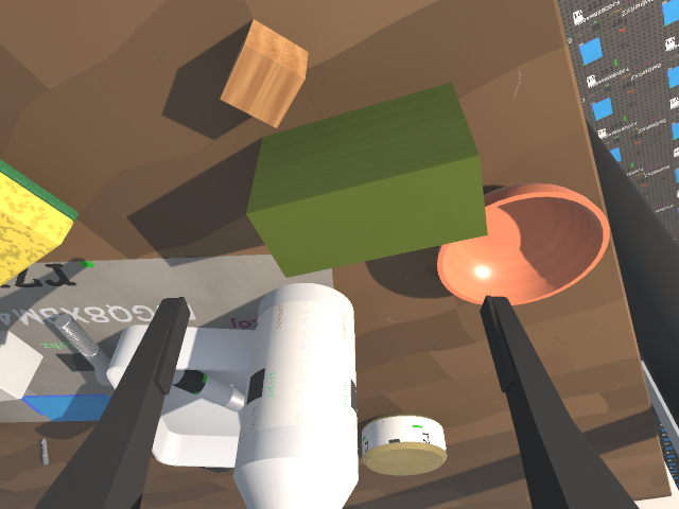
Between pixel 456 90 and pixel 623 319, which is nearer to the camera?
pixel 456 90

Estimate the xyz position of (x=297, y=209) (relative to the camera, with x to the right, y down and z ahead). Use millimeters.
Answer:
(-17, -18, 179)

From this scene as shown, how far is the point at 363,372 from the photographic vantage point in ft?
1.276

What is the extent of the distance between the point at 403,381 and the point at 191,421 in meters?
0.221

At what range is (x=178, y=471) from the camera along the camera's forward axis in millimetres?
573

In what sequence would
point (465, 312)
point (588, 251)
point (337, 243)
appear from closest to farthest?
point (337, 243), point (588, 251), point (465, 312)

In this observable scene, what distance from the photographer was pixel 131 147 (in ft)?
0.736

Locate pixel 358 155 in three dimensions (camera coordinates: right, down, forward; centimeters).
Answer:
(0.8, -4.1, 18.4)

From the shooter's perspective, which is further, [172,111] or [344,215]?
[172,111]

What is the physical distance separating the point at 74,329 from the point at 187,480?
0.376 m

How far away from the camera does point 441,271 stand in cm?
25.0

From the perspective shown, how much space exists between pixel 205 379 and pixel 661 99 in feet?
3.763

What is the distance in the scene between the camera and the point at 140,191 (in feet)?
0.801

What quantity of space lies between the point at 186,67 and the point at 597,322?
323mm

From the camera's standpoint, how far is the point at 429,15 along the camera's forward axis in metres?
0.179

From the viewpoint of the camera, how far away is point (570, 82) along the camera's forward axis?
0.655 feet

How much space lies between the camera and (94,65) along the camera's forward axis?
7.64 inches
